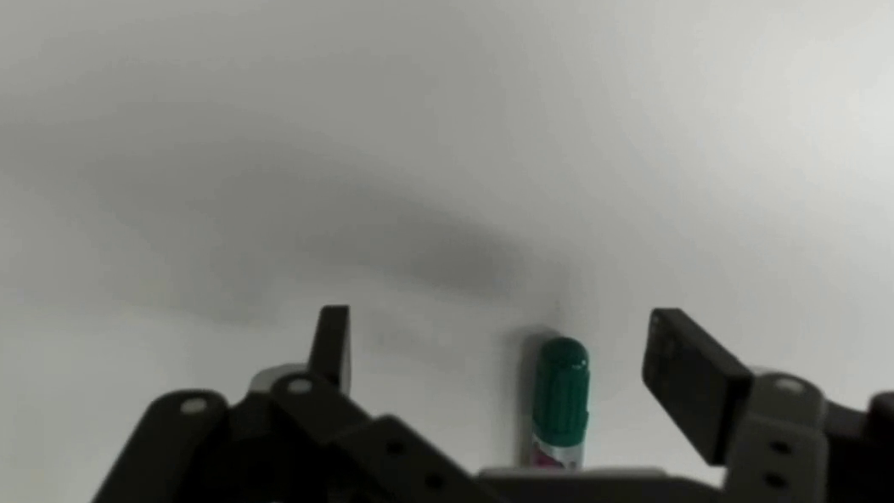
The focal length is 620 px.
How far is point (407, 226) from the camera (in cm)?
17.0
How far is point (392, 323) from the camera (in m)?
0.18
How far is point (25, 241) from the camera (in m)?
0.15
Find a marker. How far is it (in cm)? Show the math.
Pixel: (563, 375)
Opposite edges: (533, 402), (587, 404)
Size in the image = sqrt((587 - 533)^2 + (404 - 402)^2) = 54 px
True size: about 1.6 cm
Distance from the camera = focal length * true size / size in the image = 620 * 1.6 / 54 = 18.4 cm
